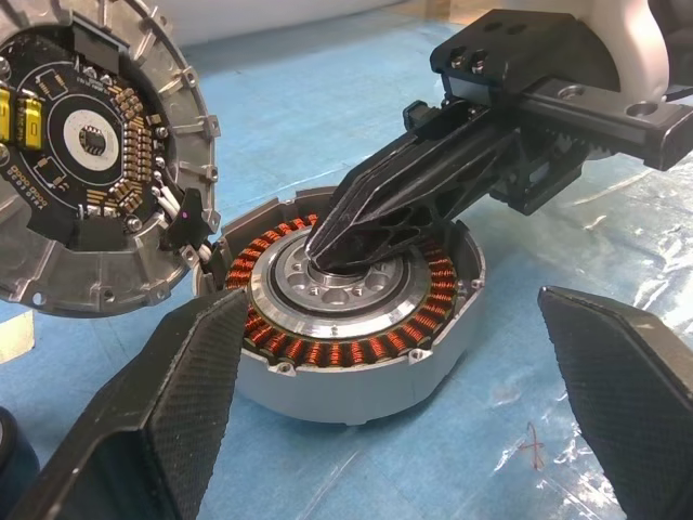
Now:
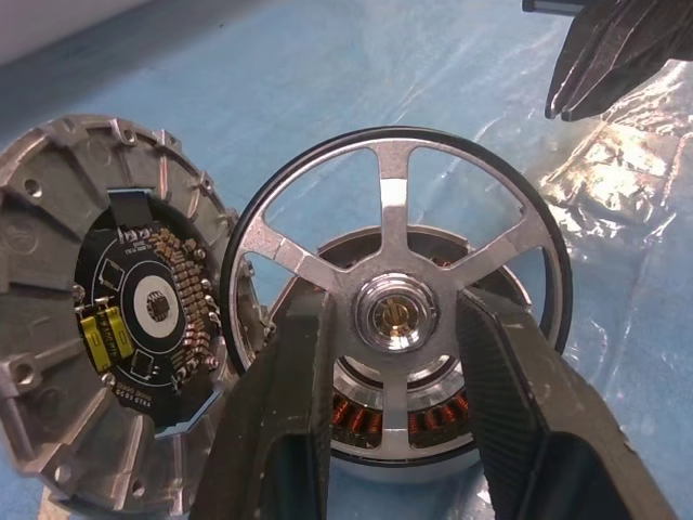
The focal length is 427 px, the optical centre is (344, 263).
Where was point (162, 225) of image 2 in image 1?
[130, 86]
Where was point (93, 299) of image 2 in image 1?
[20, 87]
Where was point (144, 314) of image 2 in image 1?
[73, 136]
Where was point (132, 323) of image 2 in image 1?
[56, 134]
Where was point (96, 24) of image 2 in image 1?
[211, 39]
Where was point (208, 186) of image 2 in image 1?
[191, 80]
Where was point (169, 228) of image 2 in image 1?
[136, 91]
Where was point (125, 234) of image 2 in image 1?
[82, 66]
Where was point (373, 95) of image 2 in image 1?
hidden
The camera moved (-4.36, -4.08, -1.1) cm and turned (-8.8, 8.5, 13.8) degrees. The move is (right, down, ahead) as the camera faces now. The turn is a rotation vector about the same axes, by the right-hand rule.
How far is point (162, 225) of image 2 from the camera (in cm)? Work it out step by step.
Same point in image 1: (130, 86)
Lens distortion: small
With the camera's turn undone = (130, 86) rotated by (8.8, -8.5, -13.8) degrees = (-30, 57)
Shift in x = -30 − 162 = -192 px
Pixels from centre = -30 − 344 = -374 px
Depth = (focal length × move right − pixels from centre × move ahead) ÷ shift = (427 × (-4.36) − (-374) × (-1.1)) ÷ (-192) = (-1861.72 − 411.4) ÷ (-192) = -2273.12 ÷ (-192) = 11.8 cm
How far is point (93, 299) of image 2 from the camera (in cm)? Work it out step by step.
Same point in image 1: (20, 87)
Lens distortion: small
With the camera's turn undone = (20, 87) rotated by (8.8, -8.5, -13.8) degrees = (-175, 84)
Shift in x = -175 − 93 = -268 px
Pixels from centre = -175 − 344 = -519 px
Depth = (focal length × move right − pixels from centre × move ahead) ÷ shift = (427 × (-4.36) − (-519) × (-1.1)) ÷ (-268) = (-1861.72 − 570.9) ÷ (-268) = -2432.62 ÷ (-268) = 9.1 cm
